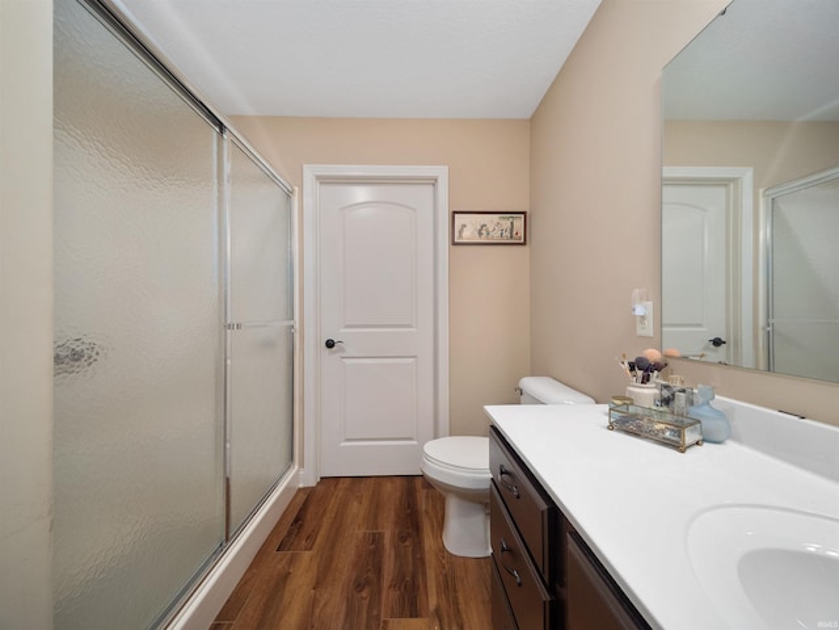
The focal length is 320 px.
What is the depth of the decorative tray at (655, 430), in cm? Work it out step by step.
Edges: (607, 410), (703, 440)
Real span ≈ 24.4 cm
Span in pixels = √((703 − 607)² + (440 − 410)²) = 101 px
Depth = focal length × real span ÷ span in pixels = 320 × 24.4 ÷ 101 = 77.3 cm
